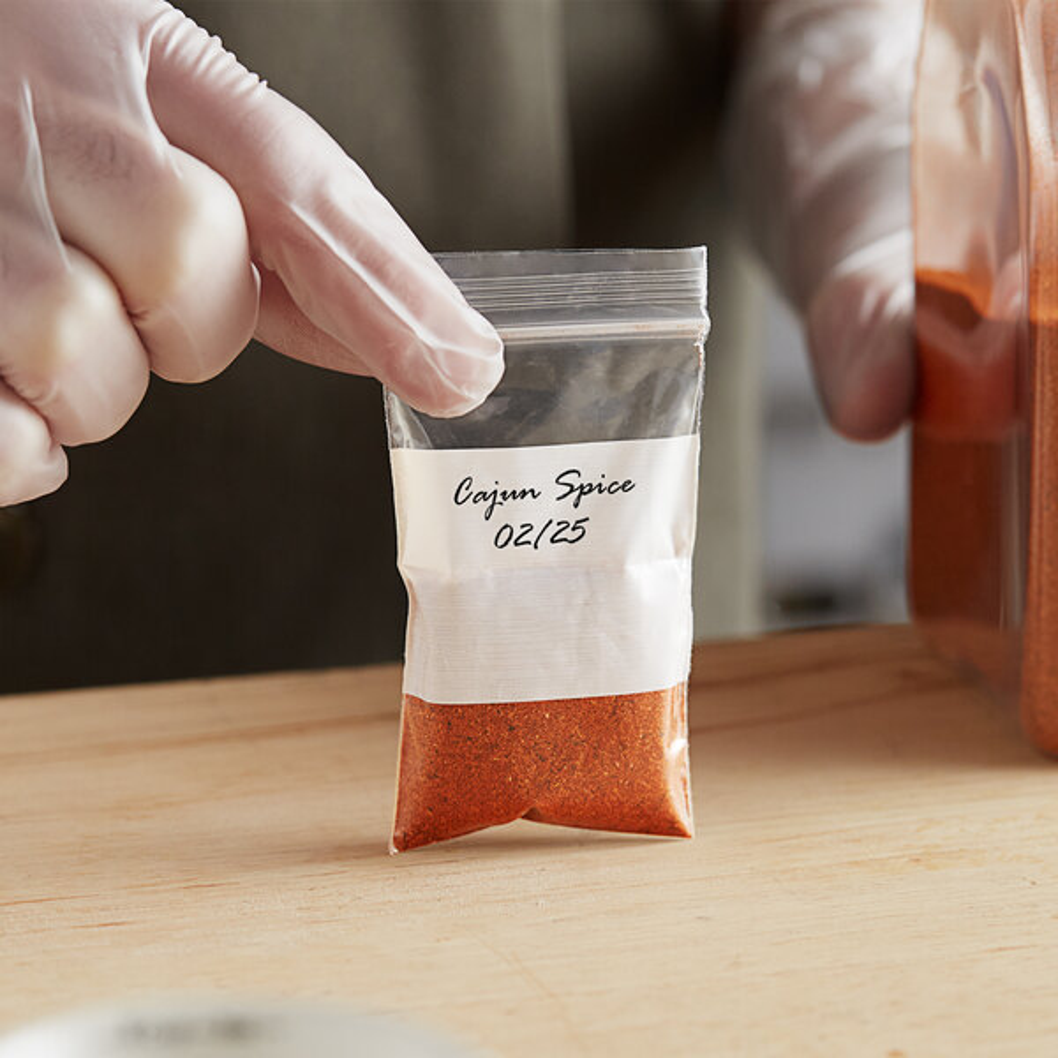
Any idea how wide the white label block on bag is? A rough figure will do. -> 5 centimetres.
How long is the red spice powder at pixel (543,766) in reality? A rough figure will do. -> 5 centimetres.
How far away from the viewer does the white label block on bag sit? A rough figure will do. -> 33 centimetres.
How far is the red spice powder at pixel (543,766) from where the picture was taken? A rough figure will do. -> 33 centimetres.
